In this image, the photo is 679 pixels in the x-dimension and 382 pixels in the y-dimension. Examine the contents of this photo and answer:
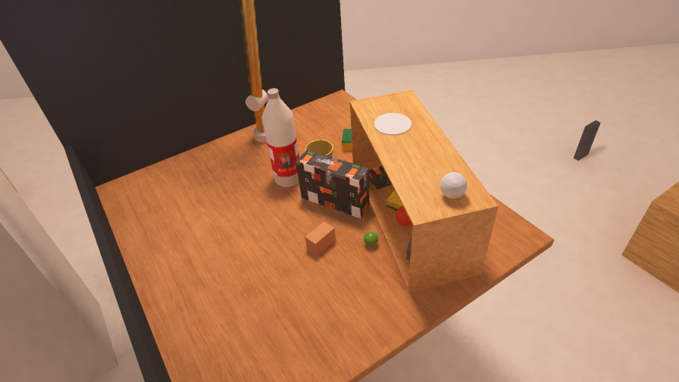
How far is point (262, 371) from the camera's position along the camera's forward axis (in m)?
0.968

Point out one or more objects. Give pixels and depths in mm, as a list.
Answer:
- bottle (281,139): 1282 mm
- ball (370,239): 1178 mm
- coaster (392,123): 1195 mm
- box (333,183): 1241 mm

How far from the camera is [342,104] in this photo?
1738mm

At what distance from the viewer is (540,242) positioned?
46.45 inches

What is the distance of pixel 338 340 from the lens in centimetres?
100.9

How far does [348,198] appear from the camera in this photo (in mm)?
1250

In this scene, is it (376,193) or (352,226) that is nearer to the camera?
(352,226)

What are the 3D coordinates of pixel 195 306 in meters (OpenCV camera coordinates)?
(-0.352, 0.282, 1.098)

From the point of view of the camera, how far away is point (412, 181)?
1.029 m

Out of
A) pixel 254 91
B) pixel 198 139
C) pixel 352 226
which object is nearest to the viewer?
pixel 352 226

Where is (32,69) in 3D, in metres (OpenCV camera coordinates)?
(-0.806, -0.320, 1.184)

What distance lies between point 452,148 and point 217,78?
825mm

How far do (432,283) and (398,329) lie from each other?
0.145 metres

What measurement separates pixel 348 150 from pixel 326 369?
2.490 feet

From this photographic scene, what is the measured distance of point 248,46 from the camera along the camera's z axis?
134.6 centimetres

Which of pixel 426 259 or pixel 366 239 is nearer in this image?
pixel 426 259

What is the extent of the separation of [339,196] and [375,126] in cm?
22.4

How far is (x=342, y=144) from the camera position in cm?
150.1
